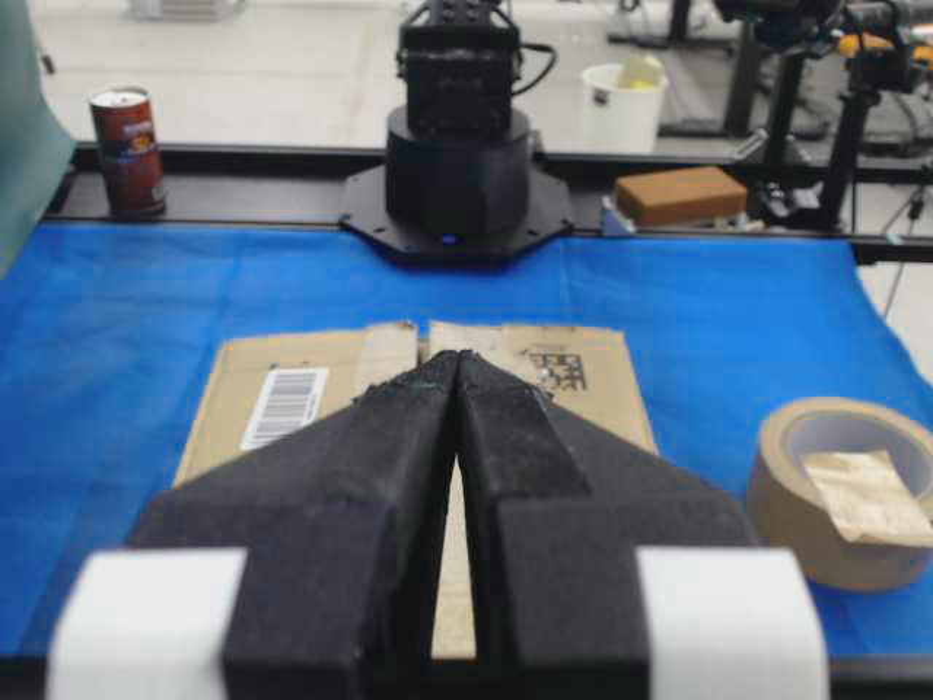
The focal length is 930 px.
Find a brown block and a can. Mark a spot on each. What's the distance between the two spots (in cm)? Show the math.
Brown block: pixel (701, 194), depth ≈ 85.2 cm
Can: pixel (129, 145), depth ≈ 84.8 cm
Offset in the image plane ≈ 52.7 cm
Depth offset = 85.2 - 84.8 = 0.4 cm
Distance = √(offset in the image plane² + depth offset²) = √(52.7² + 0.4²) = 52.7 cm
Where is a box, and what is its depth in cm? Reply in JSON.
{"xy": [277, 394], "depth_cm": 44.6}
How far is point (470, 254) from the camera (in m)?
0.765
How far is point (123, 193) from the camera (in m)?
0.868
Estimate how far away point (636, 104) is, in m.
2.677
